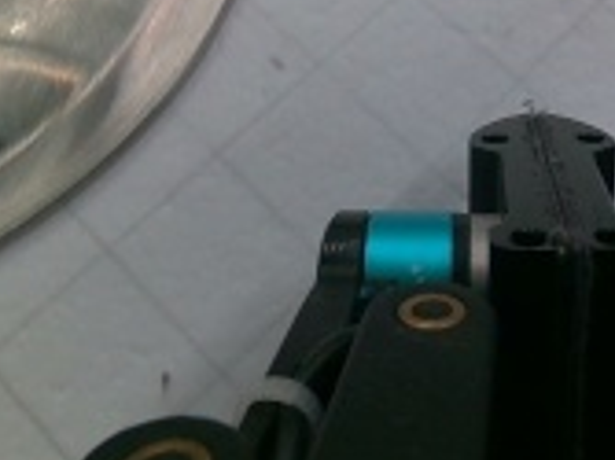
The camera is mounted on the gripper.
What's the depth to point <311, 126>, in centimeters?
Estimated at 11.8 cm.
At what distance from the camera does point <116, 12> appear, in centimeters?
Estimated at 12.4 cm.
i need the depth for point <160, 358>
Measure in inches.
Looks like 4.3 in.
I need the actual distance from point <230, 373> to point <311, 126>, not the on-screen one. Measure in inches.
Estimated: 1.4 in.
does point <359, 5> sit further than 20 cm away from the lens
No.
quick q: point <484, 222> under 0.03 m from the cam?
No.
